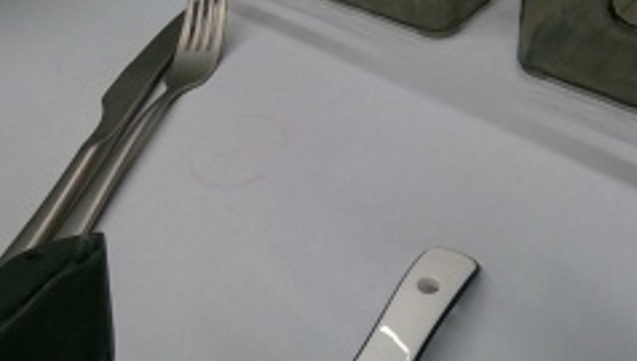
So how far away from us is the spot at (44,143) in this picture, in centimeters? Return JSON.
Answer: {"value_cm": 25.5}
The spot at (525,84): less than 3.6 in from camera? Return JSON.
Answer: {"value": false}
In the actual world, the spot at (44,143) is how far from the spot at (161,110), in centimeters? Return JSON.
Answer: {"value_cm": 5.4}
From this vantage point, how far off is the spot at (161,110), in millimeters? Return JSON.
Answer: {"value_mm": 251}
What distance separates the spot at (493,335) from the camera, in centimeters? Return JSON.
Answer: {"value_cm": 15.5}
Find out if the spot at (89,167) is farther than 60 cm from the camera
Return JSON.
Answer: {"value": false}
